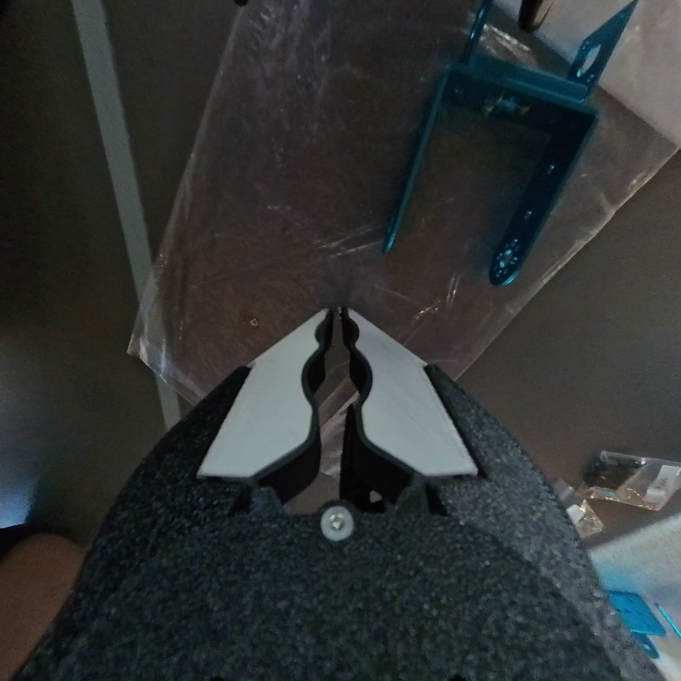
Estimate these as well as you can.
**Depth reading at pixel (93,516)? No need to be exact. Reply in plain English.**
The depth at pixel (93,516) is 10in.

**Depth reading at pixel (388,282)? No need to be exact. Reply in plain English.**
The depth at pixel (388,282) is 6in.

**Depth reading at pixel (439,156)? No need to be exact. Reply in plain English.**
The depth at pixel (439,156) is 5in.

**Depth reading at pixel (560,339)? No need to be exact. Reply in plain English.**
The depth at pixel (560,339) is 6in.

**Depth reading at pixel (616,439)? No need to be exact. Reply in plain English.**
The depth at pixel (616,439) is 7in.

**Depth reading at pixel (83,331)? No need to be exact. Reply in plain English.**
The depth at pixel (83,331) is 7in.

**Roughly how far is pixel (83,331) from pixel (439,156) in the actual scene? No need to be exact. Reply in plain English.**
The 3D distance between pixel (83,331) and pixel (439,156) comes to 9in.

